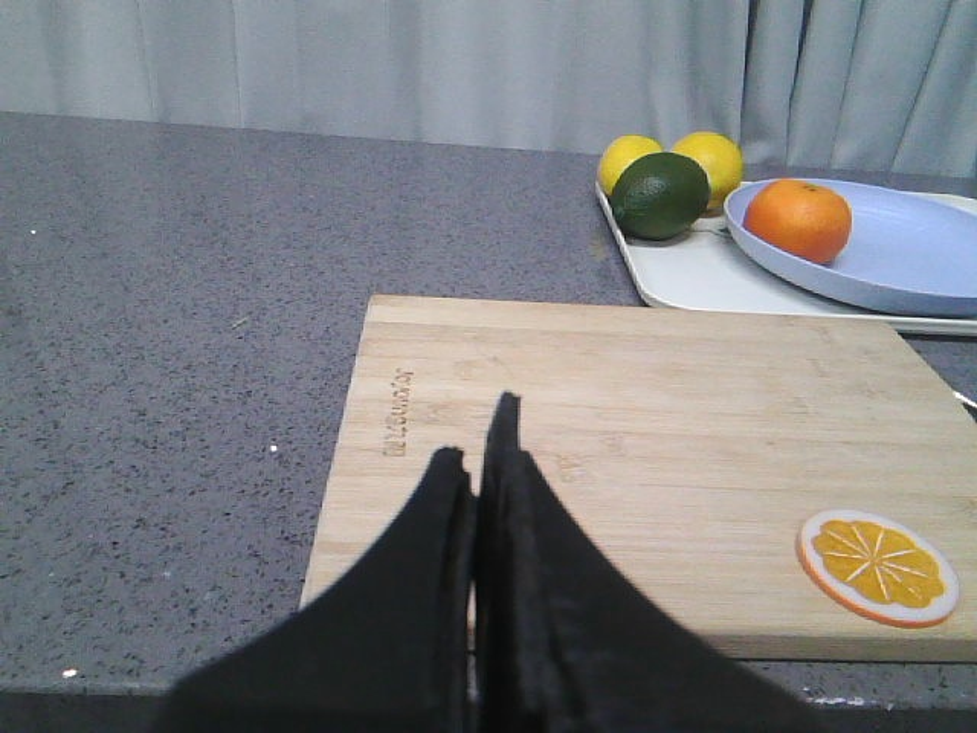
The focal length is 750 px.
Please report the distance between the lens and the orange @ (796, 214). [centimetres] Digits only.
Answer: 54.1
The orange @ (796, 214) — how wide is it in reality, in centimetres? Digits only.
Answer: 7.1
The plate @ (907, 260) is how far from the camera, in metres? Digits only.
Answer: 0.616
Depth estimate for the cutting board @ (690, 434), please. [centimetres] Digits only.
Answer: 36.4
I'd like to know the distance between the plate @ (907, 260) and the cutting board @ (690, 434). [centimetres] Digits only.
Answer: 36.7
